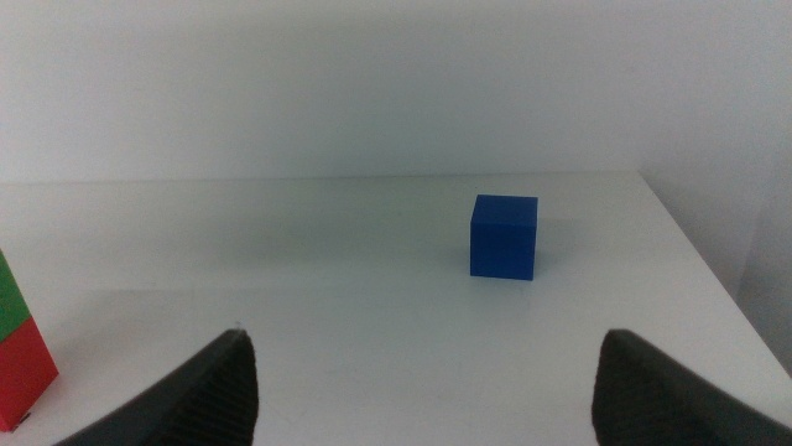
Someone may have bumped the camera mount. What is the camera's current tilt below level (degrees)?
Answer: about 28 degrees
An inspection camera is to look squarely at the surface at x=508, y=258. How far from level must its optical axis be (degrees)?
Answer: about 5 degrees
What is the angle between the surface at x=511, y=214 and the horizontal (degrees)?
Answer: about 2 degrees
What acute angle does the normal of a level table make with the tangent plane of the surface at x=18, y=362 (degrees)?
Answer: about 1 degree
